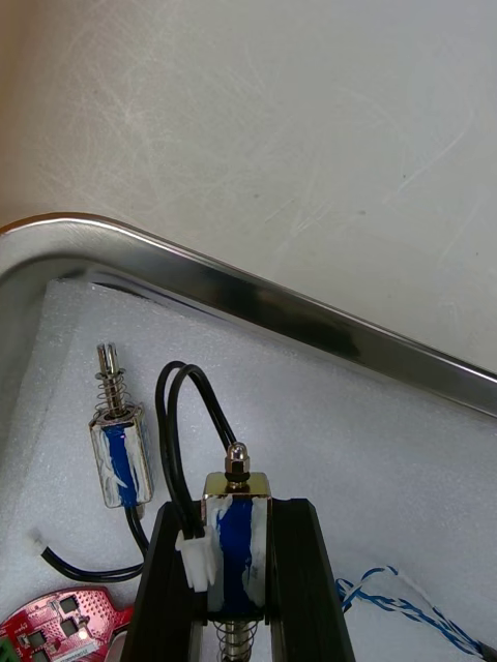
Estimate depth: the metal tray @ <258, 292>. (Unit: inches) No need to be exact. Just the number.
4

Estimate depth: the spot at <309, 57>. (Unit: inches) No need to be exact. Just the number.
5

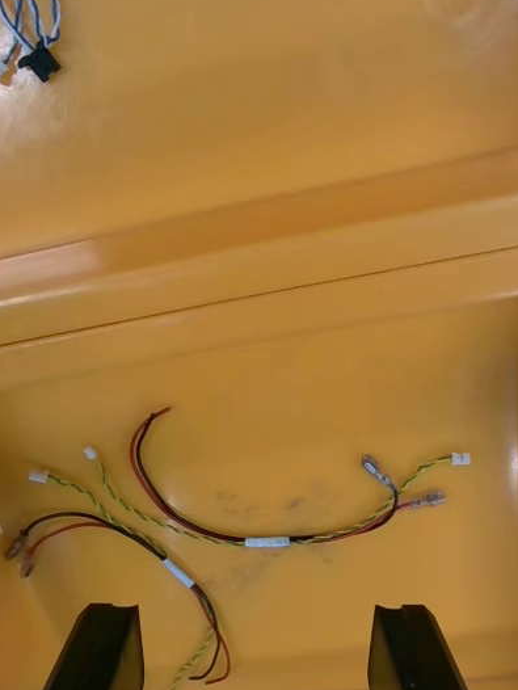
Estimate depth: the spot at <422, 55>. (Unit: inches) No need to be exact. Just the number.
7

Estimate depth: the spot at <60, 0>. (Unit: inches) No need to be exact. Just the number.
7

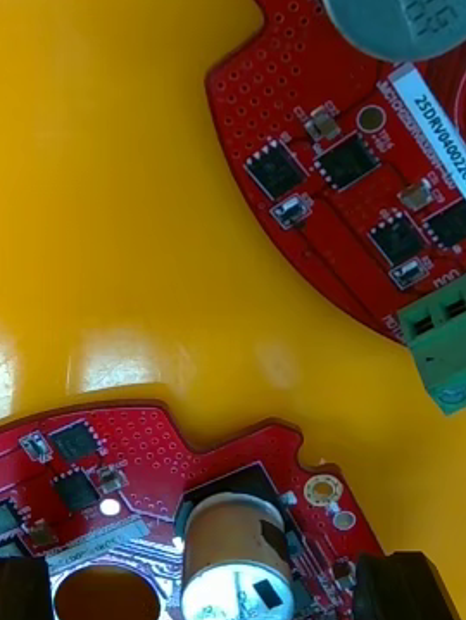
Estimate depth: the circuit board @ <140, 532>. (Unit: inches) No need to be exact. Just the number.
4

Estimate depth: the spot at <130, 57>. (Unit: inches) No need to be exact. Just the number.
3

